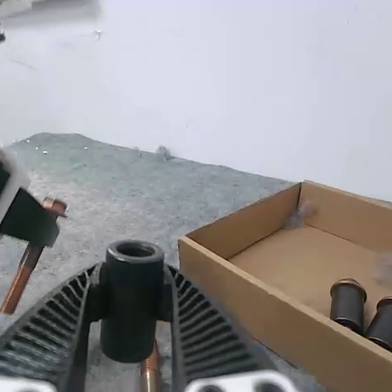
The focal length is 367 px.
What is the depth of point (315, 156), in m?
0.427
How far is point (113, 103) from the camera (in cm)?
60.1
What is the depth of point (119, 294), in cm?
11.5
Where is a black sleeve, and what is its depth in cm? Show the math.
Position in the image: (132, 304)
Edges: (132, 363), (137, 240)
Size in the image = sqrt((137 - 132)^2 + (363 - 240)^2) = 123 px
True size ≈ 4.1 cm
Depth = focal length * true size / size in the image = 367 * 4.1 / 123 = 12.2 cm
